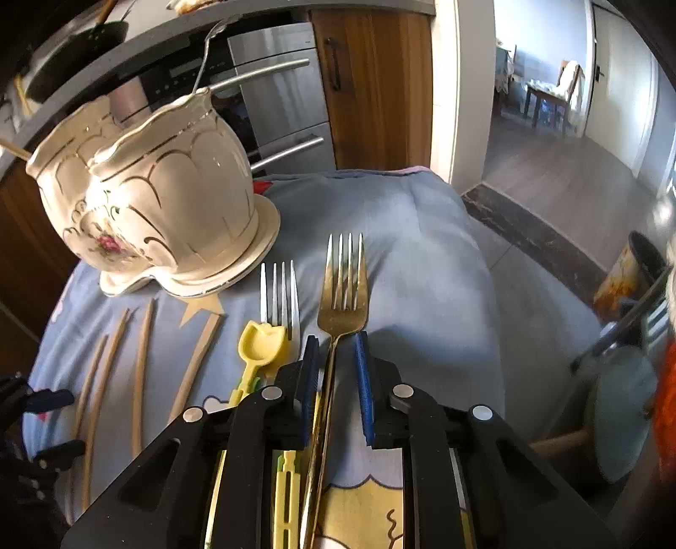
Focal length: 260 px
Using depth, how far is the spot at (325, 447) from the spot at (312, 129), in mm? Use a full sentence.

The distance from the spot at (325, 447) to the spot at (312, 129) is 661 mm.

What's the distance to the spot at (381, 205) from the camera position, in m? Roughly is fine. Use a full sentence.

Looking through the camera, the spot at (381, 205) is about 0.19 m away.

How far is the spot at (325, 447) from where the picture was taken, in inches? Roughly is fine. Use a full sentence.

The spot at (325, 447) appears at a camera distance of 4 in.

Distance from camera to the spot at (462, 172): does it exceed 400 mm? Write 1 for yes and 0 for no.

1

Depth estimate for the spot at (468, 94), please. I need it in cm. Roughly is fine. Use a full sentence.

Seen from the camera, the spot at (468, 94) lies at a depth of 64 cm.

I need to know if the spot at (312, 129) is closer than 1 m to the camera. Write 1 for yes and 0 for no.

1

